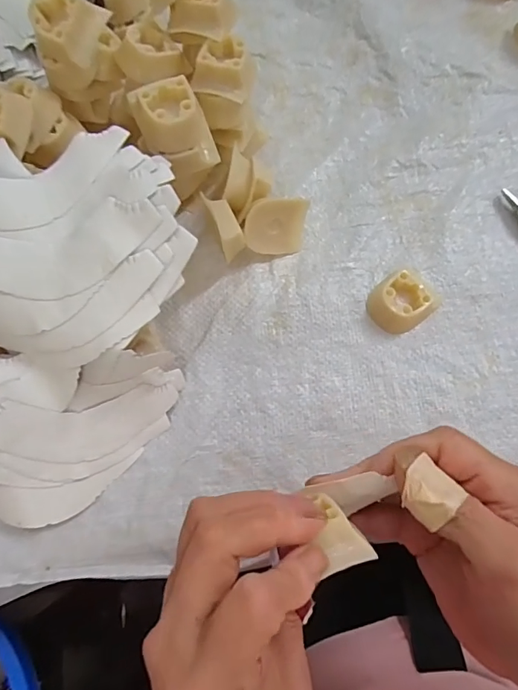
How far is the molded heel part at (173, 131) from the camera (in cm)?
27.0
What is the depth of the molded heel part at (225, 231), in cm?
30.7
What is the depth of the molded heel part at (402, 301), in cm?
30.5
